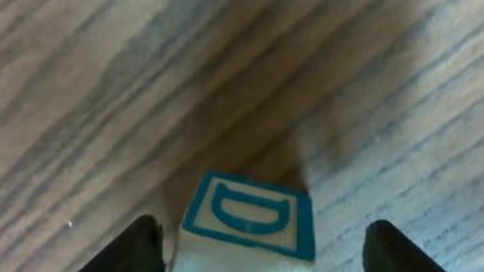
distance, fingertips to the ice-cream block at column 242, row 270 (meters) = 0.01
